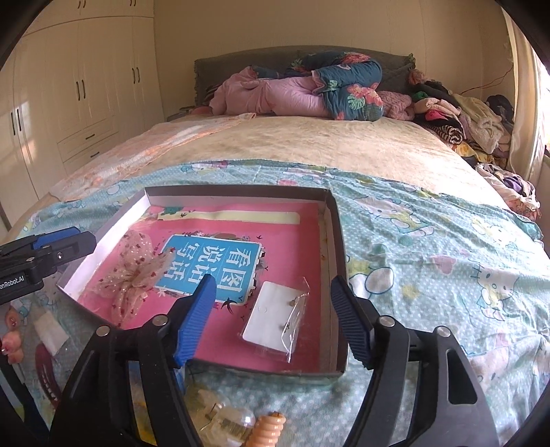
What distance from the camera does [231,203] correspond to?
0.990 feet

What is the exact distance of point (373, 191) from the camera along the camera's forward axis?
33.5 centimetres

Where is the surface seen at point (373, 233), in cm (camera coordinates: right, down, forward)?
(12.8, 1.0, 24.9)

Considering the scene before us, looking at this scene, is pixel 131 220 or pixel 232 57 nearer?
pixel 131 220

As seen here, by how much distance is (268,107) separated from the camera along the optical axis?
1.067 meters

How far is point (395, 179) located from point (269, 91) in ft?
3.041

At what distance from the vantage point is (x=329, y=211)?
25.4cm

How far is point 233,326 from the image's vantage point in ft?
0.532

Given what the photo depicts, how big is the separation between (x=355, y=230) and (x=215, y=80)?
217.5 cm

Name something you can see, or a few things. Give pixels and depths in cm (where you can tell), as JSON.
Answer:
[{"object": "earring packet", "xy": [278, 316], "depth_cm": 15.4}, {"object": "orange spiral tie", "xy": [268, 430]}, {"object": "bow", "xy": [132, 275], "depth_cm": 17.7}]

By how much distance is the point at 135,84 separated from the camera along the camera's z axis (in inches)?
67.42

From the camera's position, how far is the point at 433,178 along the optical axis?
39.6 cm

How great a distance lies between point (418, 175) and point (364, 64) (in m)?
0.986

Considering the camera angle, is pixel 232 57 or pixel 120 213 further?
pixel 232 57

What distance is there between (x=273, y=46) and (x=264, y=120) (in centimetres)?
140.9

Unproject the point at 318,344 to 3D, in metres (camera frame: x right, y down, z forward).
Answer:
(0.036, 0.095, 0.147)

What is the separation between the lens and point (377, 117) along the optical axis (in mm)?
936

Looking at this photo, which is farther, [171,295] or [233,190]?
[233,190]
